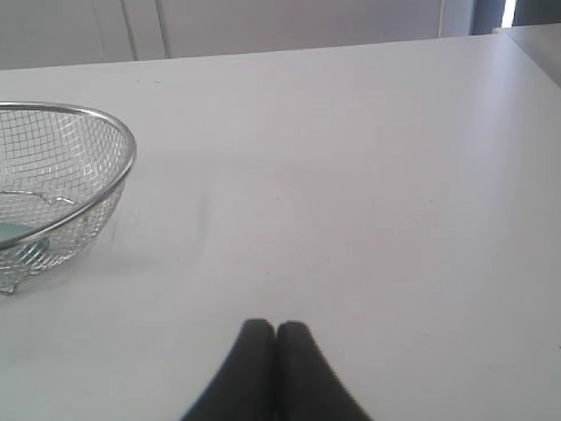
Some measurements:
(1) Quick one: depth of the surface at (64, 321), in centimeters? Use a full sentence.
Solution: Seen from the camera, the surface at (64, 321) lies at a depth of 34.5 cm.
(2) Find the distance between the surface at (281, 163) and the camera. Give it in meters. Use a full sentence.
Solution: The surface at (281, 163) is at a depth of 0.478 m.
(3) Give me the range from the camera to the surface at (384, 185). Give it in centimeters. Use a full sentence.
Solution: Along the camera's viewing axis, the surface at (384, 185) is 43.8 cm out.
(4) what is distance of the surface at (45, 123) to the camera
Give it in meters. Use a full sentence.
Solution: Relative to the camera, the surface at (45, 123) sits at a depth of 0.458 m.
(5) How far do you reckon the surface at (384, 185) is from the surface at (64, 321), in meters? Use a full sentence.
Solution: The actual distance between the surface at (384, 185) and the surface at (64, 321) is close to 0.247 m.
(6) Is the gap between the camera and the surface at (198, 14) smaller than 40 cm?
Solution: no
